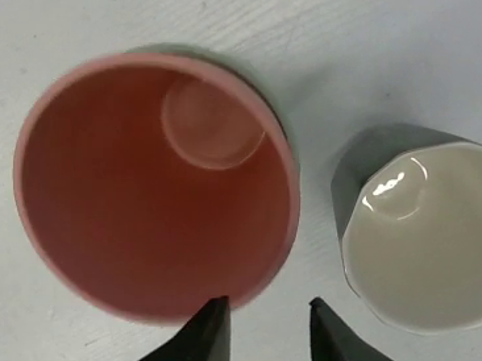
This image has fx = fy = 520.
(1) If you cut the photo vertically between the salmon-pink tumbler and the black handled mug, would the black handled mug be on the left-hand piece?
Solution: No.
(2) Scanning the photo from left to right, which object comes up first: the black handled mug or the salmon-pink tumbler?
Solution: The salmon-pink tumbler.
